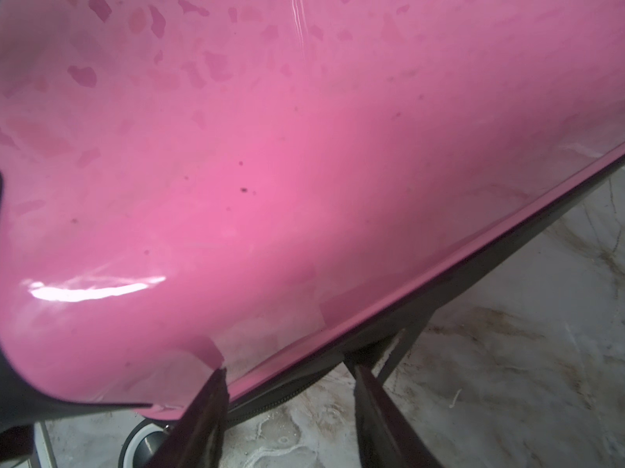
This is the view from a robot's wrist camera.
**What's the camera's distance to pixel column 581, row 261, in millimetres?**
The depth is 273 millimetres.

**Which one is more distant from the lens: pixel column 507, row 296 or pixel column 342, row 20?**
It's pixel column 507, row 296.

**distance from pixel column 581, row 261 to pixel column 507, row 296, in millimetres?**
Just about 79 millimetres.

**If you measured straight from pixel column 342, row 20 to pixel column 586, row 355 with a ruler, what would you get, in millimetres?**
Best guess: 311 millimetres.

